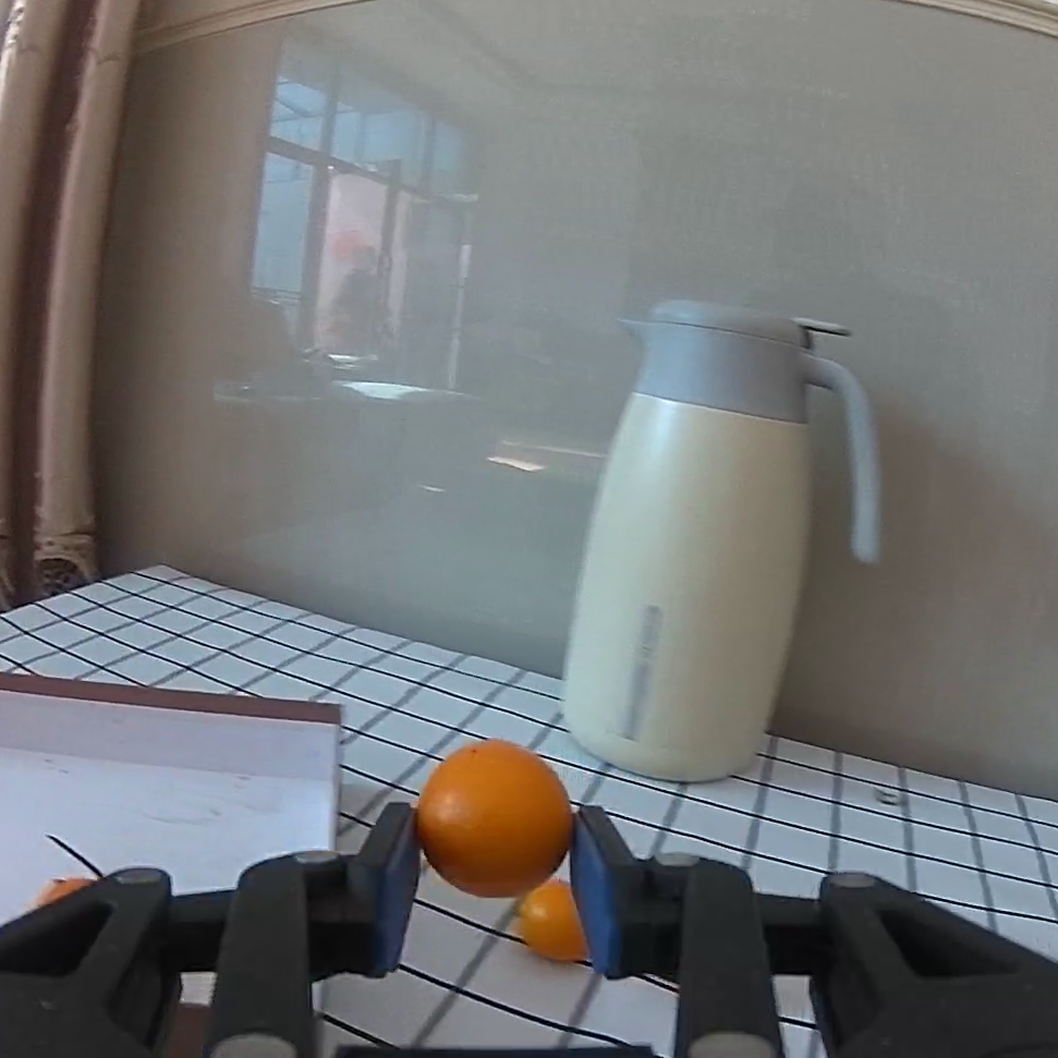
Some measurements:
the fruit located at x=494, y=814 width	2.6 centimetres
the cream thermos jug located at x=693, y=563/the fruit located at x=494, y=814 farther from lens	The cream thermos jug
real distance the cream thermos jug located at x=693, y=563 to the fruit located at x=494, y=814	32.5 centimetres
